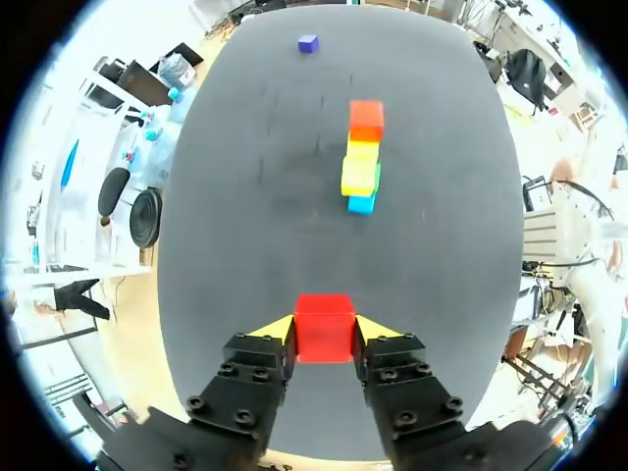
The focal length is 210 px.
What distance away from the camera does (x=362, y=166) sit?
18.7cm

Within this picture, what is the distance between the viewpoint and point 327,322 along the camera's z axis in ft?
0.322

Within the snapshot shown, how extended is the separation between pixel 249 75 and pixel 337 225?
0.363 m

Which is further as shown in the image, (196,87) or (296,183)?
(196,87)

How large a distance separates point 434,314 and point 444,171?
21.4 centimetres

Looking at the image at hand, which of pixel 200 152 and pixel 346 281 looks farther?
pixel 200 152

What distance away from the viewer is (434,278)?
25.9cm

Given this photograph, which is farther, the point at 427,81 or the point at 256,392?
the point at 427,81

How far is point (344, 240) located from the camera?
275mm

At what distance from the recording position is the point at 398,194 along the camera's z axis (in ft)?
0.881

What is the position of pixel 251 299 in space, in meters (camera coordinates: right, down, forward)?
(-0.107, 0.089, 0.285)

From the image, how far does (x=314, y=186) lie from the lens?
0.923 feet

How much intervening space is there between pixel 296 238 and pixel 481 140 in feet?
1.183

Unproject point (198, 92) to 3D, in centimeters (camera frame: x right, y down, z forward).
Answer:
(-28.5, -33.7, 31.6)

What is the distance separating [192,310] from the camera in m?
0.295

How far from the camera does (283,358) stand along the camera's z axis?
0.075 meters

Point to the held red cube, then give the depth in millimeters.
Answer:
(324,333), 98 millimeters

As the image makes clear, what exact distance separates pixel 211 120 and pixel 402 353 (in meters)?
0.441
